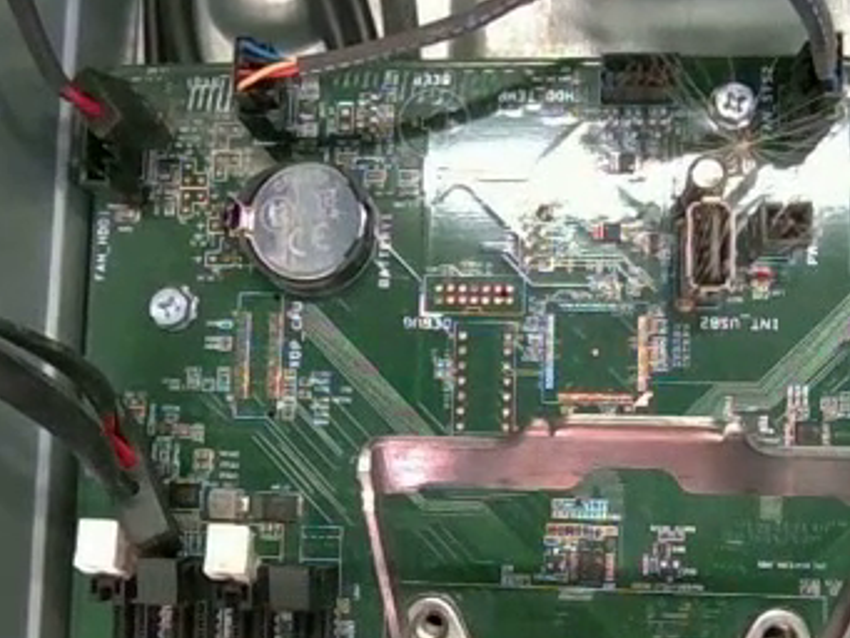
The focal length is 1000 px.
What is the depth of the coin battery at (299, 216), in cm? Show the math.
Actual size ≈ 2.3 cm
Opposite edges: (265, 173), (351, 280)
Size in the image = √((351 − 265)² + (280 − 173)²) = 137 px
Distance from the camera = focal length × actual size / size in the image = 1000 × 2.3 / 137 = 16.8 cm
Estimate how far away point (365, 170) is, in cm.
17.1
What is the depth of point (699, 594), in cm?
16.0
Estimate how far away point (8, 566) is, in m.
0.156
